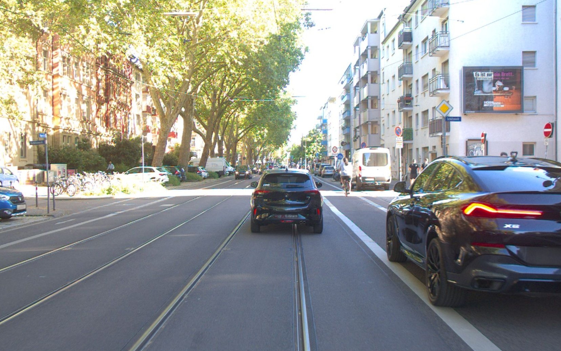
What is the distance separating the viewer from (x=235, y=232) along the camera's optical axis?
12.5 m

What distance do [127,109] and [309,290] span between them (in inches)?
2650

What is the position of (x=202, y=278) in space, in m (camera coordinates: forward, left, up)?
(7.64, 1.09, -1.38)

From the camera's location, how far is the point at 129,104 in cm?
7345

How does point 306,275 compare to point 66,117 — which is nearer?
point 306,275

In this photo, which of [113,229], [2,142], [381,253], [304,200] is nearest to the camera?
[381,253]

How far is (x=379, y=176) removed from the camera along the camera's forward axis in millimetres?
33521

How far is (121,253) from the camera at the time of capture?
9782 millimetres

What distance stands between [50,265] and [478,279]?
6467mm

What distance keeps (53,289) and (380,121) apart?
193 feet

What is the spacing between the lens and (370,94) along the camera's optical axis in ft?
208

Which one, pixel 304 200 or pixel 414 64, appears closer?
pixel 304 200

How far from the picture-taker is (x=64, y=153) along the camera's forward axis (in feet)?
152

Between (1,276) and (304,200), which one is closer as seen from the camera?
(1,276)

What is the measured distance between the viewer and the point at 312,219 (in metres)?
12.0

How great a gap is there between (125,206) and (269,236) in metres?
11.9

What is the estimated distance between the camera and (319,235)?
40.1 ft

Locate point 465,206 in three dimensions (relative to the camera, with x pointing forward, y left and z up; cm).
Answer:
(570, -192, -30)

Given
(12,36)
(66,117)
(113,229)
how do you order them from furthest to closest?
1. (66,117)
2. (12,36)
3. (113,229)

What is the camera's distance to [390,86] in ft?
183

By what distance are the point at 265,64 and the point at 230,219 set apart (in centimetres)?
2643

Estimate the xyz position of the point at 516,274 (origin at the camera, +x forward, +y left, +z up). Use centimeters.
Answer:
(531, -227, -91)

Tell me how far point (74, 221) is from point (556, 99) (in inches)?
1170
